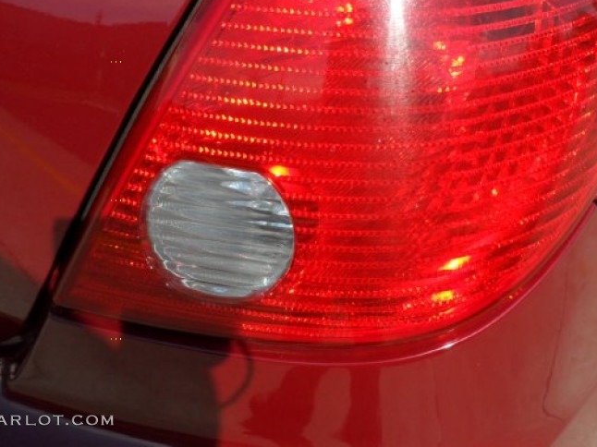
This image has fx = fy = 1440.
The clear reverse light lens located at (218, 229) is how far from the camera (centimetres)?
The depth is 85.0 cm.

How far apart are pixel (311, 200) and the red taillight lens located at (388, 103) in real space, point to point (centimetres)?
About 7.4 cm, straight-line.

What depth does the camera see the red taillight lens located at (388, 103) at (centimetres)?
Close to 84.4 cm.

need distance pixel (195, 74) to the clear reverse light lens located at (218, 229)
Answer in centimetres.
I get 9.3 cm.

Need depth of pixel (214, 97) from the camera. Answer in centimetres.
Roughly 84.4 cm from the viewpoint.

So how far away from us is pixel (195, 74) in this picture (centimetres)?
I'd estimate 84.3 cm.

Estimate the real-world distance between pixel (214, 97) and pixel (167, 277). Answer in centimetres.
Looks like 11.5 cm.

